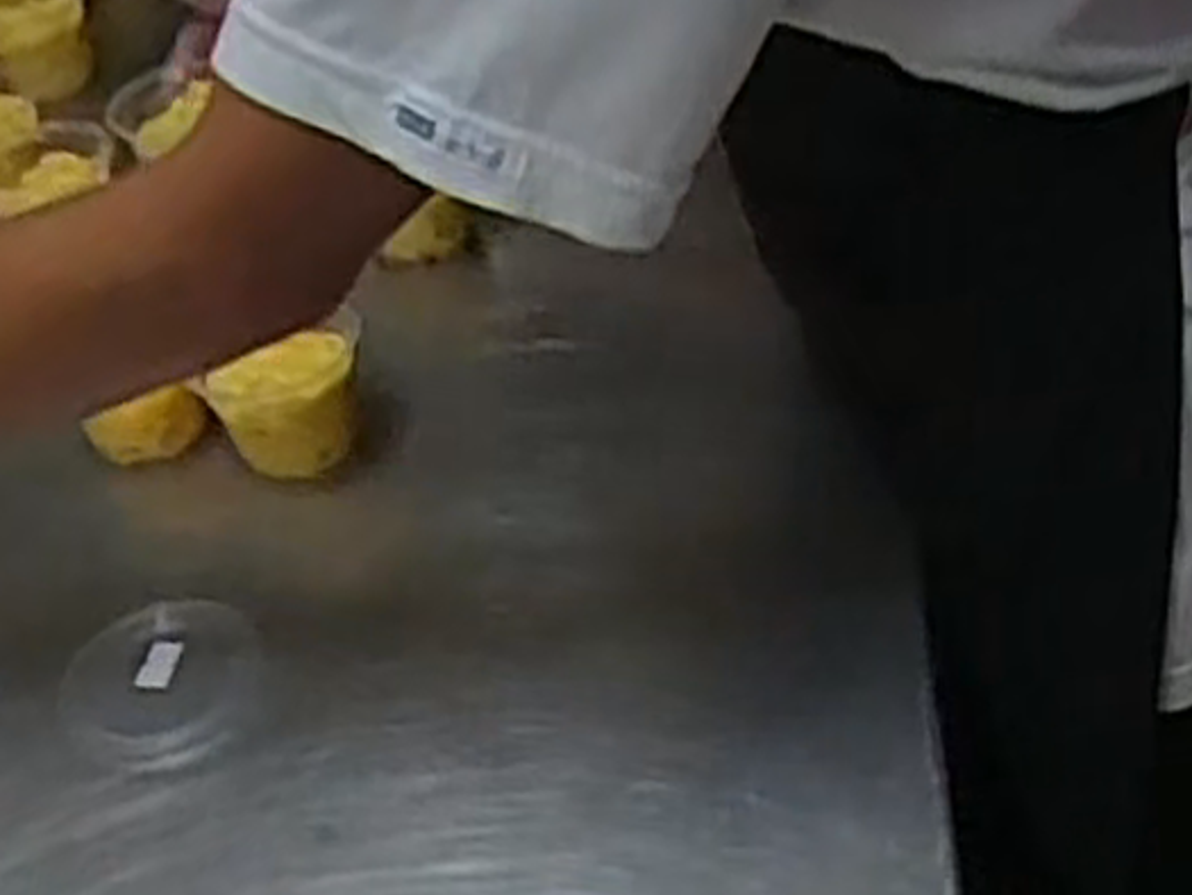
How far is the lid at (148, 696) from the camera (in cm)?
62.7
